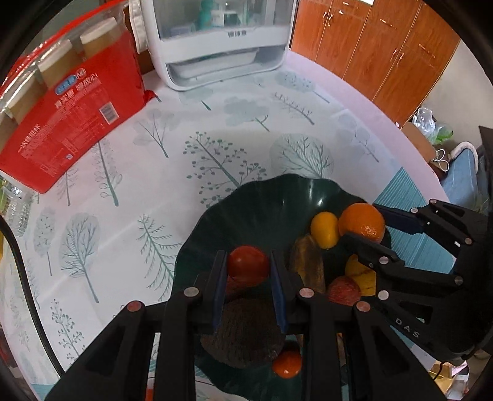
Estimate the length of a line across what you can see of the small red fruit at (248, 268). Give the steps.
Physical span: about 2.6 cm
Edges: (248, 245), (248, 286)
Span in pixels = 286 - 245 = 41 px
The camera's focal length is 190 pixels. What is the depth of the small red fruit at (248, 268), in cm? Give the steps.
Distance from the camera = focal length * physical span / span in pixels = 190 * 2.6 / 41 = 12.0 cm
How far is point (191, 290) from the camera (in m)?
0.078
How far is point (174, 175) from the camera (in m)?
0.216
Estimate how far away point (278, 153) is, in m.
0.233
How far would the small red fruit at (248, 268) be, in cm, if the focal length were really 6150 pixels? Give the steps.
Distance from the camera = focal length * physical span / span in pixels = 6150 * 2.6 / 41 = 390.0 cm
